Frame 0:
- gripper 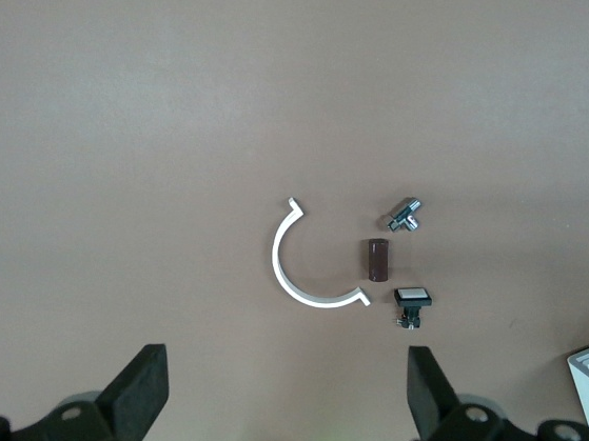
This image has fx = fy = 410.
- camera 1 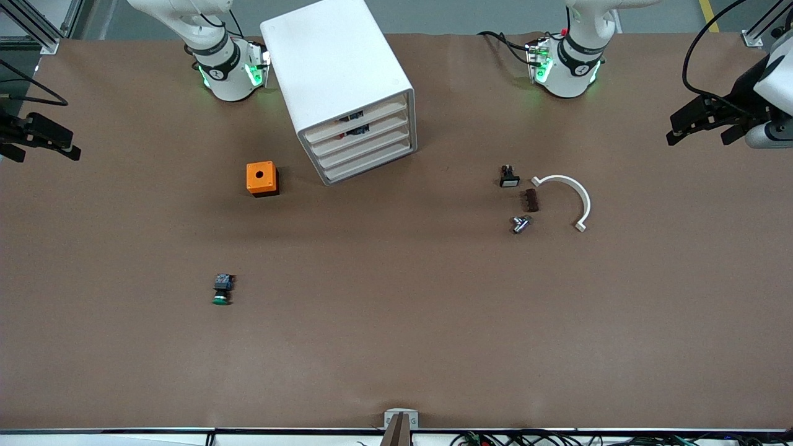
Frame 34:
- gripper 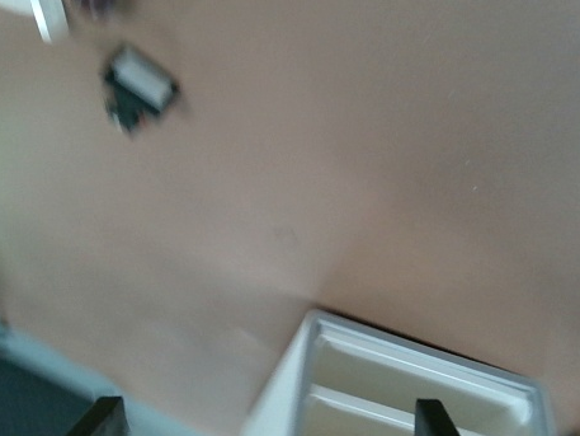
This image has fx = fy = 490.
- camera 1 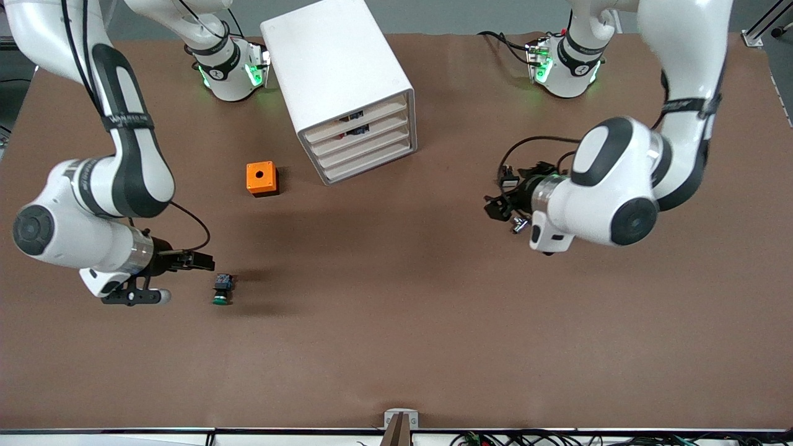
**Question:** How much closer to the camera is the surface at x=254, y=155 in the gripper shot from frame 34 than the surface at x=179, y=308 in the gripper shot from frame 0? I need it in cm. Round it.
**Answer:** 24 centimeters

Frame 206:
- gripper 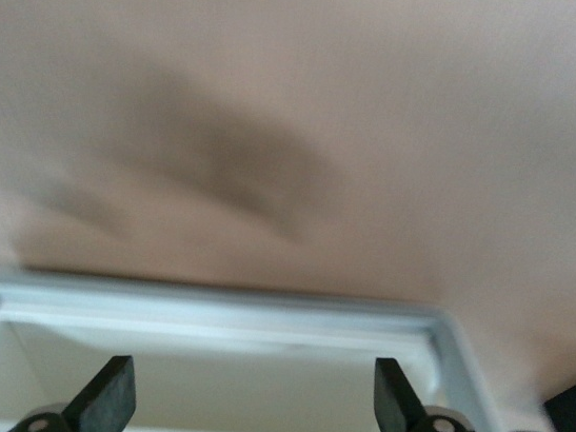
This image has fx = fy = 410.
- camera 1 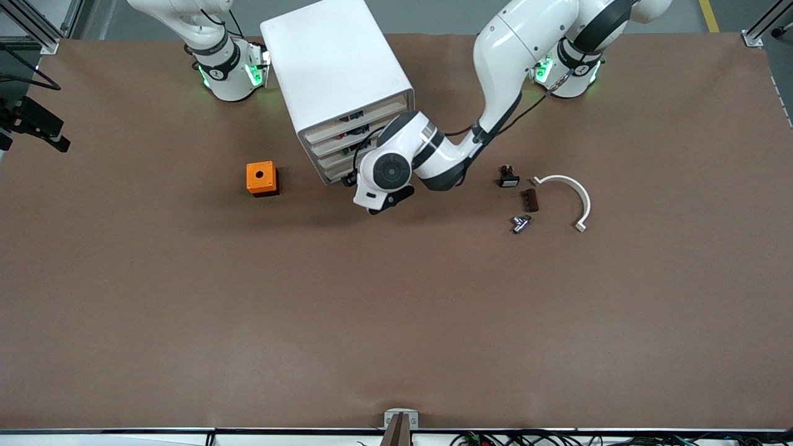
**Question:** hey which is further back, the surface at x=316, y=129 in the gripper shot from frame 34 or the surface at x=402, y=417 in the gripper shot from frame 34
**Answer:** the surface at x=402, y=417 in the gripper shot from frame 34

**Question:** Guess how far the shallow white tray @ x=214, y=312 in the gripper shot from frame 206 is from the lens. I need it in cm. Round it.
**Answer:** approx. 23 centimeters

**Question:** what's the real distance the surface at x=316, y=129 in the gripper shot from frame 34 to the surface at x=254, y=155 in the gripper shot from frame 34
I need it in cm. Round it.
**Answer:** approx. 6 centimeters

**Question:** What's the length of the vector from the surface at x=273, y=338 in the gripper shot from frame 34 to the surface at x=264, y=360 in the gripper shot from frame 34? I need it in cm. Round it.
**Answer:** approx. 6 centimeters

